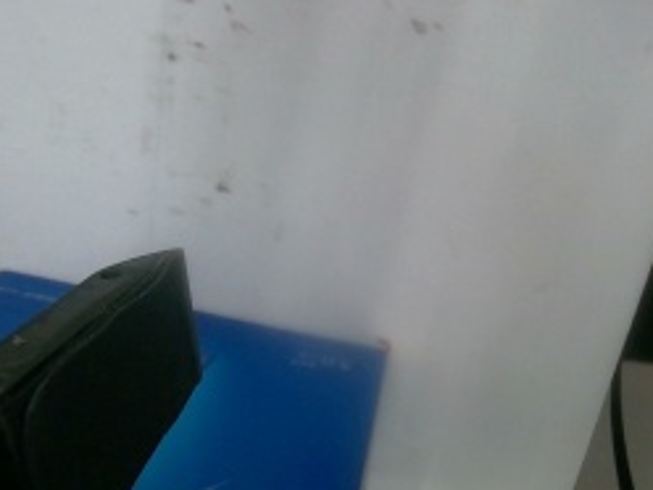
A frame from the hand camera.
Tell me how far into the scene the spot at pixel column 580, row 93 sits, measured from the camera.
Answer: 297 millimetres
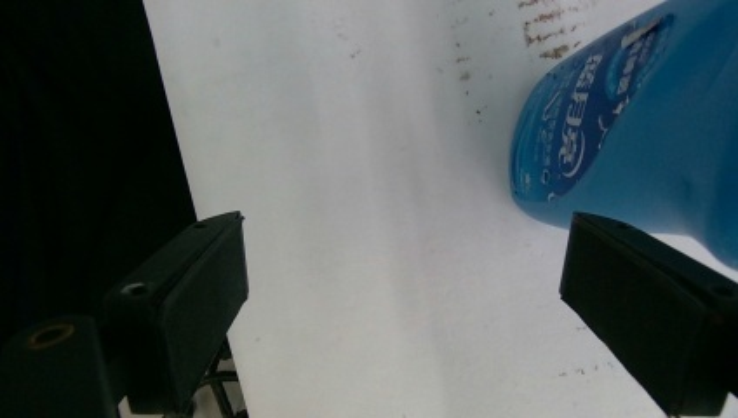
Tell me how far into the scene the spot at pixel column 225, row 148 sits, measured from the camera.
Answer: 241 millimetres
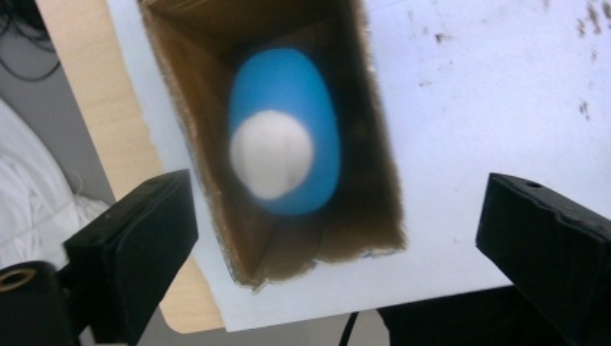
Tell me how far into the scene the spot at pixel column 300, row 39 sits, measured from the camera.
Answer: 289 millimetres
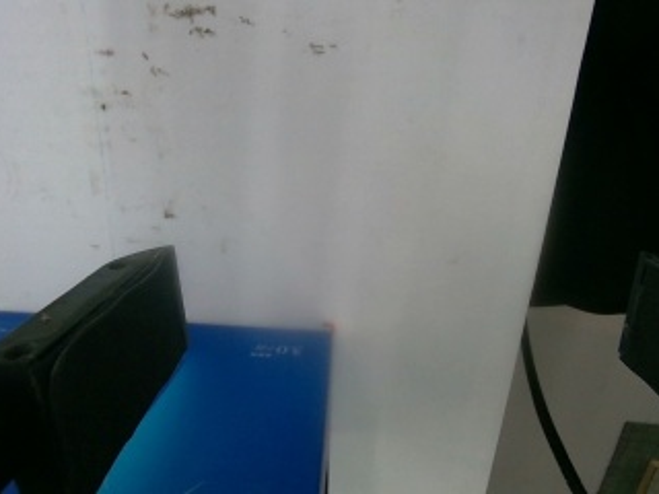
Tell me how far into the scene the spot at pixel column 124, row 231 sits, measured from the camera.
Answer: 312 millimetres
